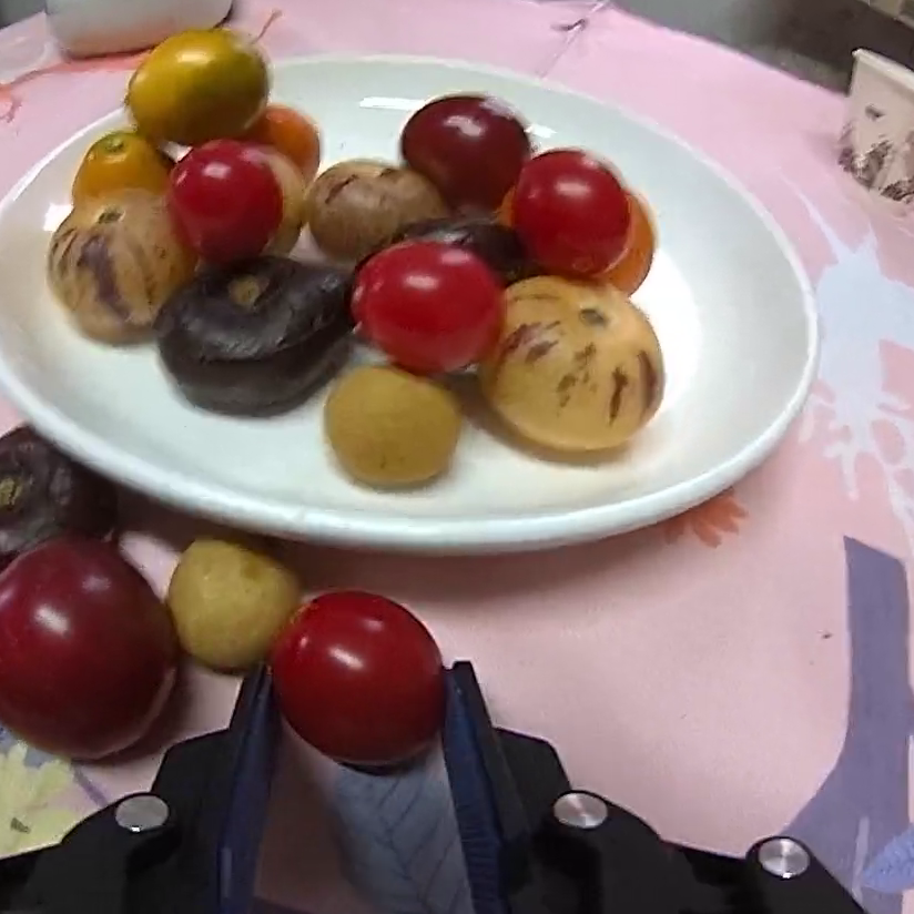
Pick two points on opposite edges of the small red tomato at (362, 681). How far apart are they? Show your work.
Actual span ~ 2.9 cm
Edges: (316, 750), (410, 612)
Apparent span = sqrt((410 - 316)**2 + (750 - 612)**2) = 167 px
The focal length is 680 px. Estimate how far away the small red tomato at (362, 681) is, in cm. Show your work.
Depth = focal length * actual span / apparent span = 680 * 2.9 / 167 = 11.8 cm
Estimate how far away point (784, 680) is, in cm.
13.2
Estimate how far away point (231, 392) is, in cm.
15.4
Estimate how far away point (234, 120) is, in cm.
16.9
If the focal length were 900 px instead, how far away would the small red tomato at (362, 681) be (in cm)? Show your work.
Depth = focal length * actual span / apparent span = 900 * 2.9 / 167 = 15.6 cm
